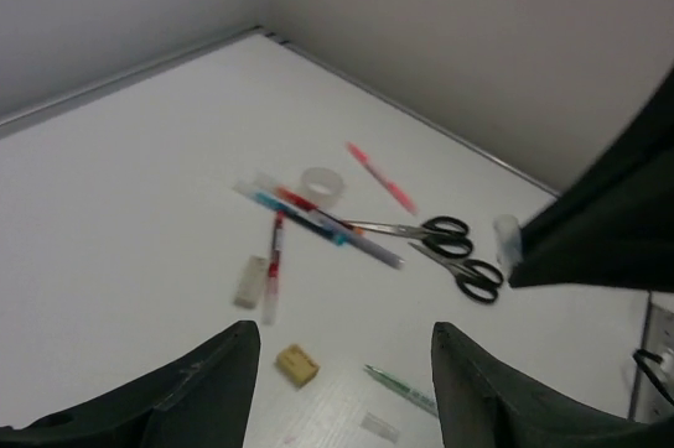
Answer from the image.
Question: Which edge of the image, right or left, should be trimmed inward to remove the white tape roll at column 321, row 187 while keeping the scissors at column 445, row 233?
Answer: Left.

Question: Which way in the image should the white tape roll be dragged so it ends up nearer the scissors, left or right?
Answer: Right.

